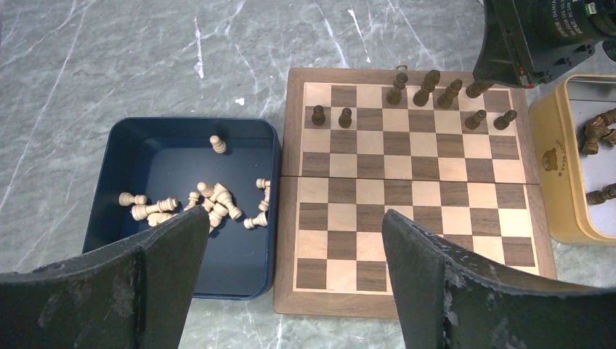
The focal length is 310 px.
How far is the board at 404,163 from the end of the gripper fingers in millimetres? Digits only. 238
What's the horizontal offset of the dark blue tray at 161,158 from the tool tip in this view in millimetres? 177 left
In the direction the gripper is pointing, how far off is the dark blue tray at 161,158 in millimetres? Digits only. 181
